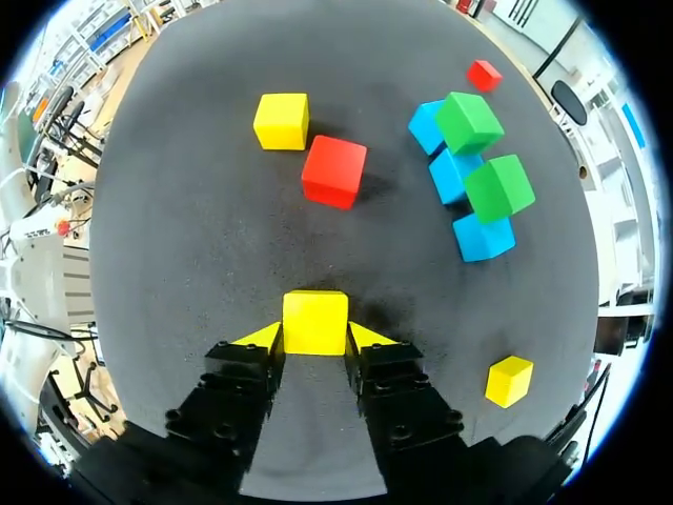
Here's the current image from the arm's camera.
The camera's distance to the yellow cube near (313, 321) comes out to 9.4 centimeters.
The distance from the camera to the spot at (470, 295) is 13.0 centimeters.
In terms of distance to the camera, between the spot at (367, 285) and the spot at (386, 92) the larger belongs to the spot at (386, 92).
The spot at (334, 157) and the spot at (412, 265) differ in depth, and the closer of them is the spot at (334, 157).
The depth of the spot at (156, 303) is 12.8 centimeters.
From where the picture was taken, the spot at (375, 285) is about 13.1 centimeters away.
Measured in 3D, the distance from the yellow cube near (313, 321) to the spot at (375, 285) is 5.3 centimeters.
